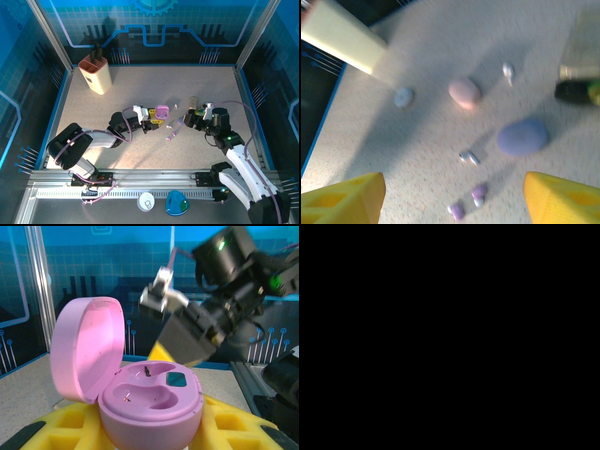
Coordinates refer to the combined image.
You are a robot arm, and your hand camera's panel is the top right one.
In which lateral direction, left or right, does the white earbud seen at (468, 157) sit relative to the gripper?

From the hand's current position, the white earbud seen at (468, 157) is to the right.

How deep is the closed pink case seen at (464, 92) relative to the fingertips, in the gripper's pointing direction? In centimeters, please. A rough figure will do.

Projected onto the approach axis, the distance from the fingertips to the closed pink case seen at (464, 92) comes to 21 cm.

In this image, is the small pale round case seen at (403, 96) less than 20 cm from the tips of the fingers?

No.

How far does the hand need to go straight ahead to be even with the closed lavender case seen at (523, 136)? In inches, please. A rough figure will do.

Moving straight along its axis, the tool tip reaches the level of the closed lavender case seen at (523, 136) after 4 in.

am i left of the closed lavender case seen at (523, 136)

Yes.

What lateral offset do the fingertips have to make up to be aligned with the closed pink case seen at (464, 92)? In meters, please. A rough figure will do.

The arm's lateral step to align the jaws with the closed pink case seen at (464, 92) is 0.02 m right.

